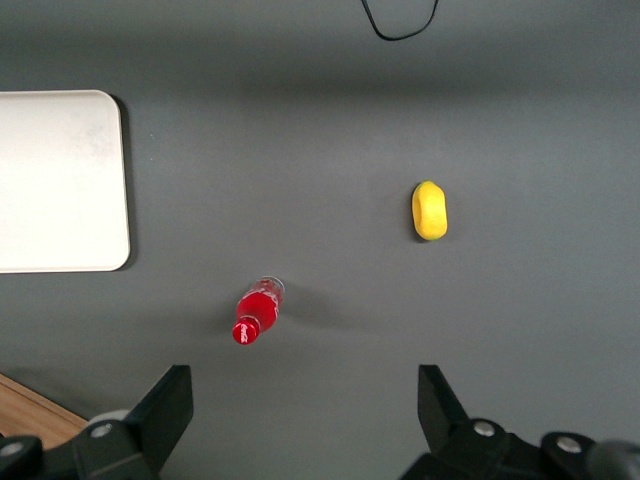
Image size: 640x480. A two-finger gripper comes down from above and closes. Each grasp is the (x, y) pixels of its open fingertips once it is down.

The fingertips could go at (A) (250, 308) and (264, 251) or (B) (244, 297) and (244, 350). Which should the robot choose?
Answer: B

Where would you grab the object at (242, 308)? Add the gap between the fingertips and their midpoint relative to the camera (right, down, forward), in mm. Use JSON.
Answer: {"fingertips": [[222, 308], [266, 350]], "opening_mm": 70, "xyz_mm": [-92, 103, 445]}

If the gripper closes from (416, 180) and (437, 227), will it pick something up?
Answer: No

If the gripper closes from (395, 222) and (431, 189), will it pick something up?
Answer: No

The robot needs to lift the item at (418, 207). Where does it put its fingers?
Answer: [[405, 210], [448, 210]]

